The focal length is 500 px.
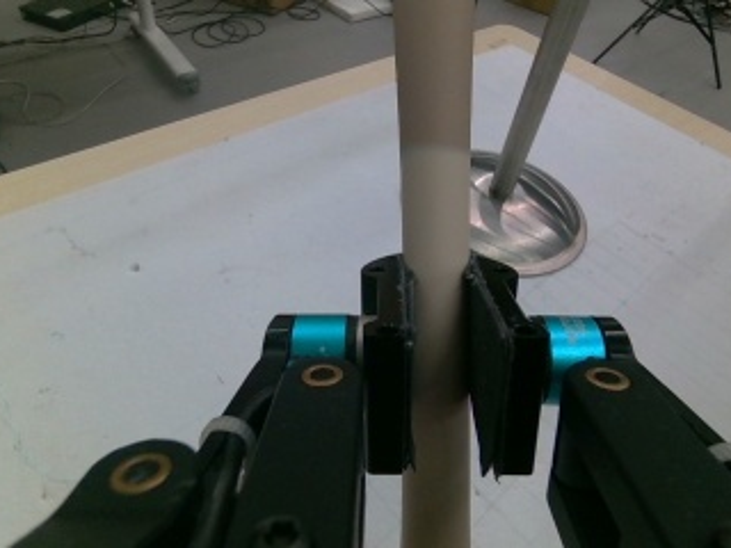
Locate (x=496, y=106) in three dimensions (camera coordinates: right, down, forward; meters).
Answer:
(0.136, -0.173, 0.506)

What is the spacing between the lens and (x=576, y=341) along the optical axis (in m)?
0.077

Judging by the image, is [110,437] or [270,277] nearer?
[110,437]

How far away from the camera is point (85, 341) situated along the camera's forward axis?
279 mm

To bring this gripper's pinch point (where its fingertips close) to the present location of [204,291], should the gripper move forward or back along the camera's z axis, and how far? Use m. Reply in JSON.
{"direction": "forward", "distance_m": 0.198}

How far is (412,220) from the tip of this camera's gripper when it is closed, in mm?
26

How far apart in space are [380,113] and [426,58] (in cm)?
40.2

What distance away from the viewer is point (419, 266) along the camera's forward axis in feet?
0.314

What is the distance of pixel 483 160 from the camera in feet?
1.399

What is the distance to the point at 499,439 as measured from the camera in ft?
0.259

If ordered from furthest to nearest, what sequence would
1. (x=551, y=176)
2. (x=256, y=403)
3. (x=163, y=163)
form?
(x=551, y=176)
(x=163, y=163)
(x=256, y=403)

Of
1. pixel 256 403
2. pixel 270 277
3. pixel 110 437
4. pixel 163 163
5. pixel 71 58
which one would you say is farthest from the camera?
pixel 71 58

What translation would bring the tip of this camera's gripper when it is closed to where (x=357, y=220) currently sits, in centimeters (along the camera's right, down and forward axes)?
(-2.0, -4.7, 25.5)

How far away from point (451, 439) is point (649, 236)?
1.194 feet

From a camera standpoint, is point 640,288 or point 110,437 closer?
point 110,437

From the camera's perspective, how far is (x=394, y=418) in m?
0.079

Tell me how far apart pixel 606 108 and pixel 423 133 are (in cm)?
53.2

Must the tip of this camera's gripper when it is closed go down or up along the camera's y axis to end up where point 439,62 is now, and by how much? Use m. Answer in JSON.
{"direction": "up", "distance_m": 0.045}

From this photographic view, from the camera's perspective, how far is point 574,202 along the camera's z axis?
1.323 feet

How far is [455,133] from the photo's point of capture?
0.089m

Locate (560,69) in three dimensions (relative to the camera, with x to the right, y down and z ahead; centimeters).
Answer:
(12.2, -12.8, 30.4)

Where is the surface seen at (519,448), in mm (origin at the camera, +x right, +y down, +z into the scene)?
(25, 28, 78)

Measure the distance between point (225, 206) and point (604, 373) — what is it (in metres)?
0.331

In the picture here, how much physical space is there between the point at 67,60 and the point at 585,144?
1.835 metres

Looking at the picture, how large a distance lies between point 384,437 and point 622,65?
8.542ft

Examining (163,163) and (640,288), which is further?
(163,163)

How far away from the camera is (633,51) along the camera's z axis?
7.594ft
